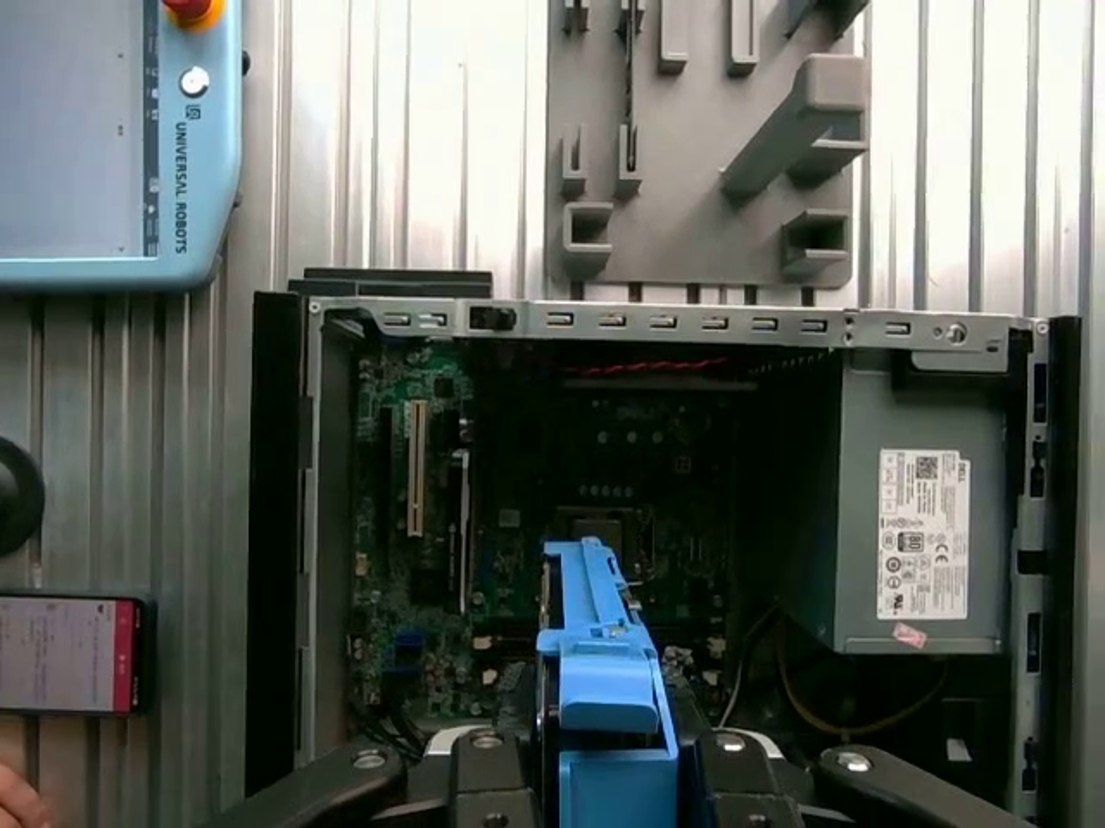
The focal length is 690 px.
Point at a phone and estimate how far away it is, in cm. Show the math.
Pixel: (75, 651)
Opposite edges: (74, 712), (78, 595)
Size in the image = sqrt((78 - 74)^2 + (712 - 595)^2) = 117 px
True size ≈ 7.6 cm
Distance = focal length * true size / size in the image = 690 * 7.6 / 117 = 44.8 cm
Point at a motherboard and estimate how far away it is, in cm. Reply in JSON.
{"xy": [492, 456], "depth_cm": 44.2}
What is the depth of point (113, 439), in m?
0.447
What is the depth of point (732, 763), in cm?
10.3
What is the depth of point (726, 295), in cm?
46.2
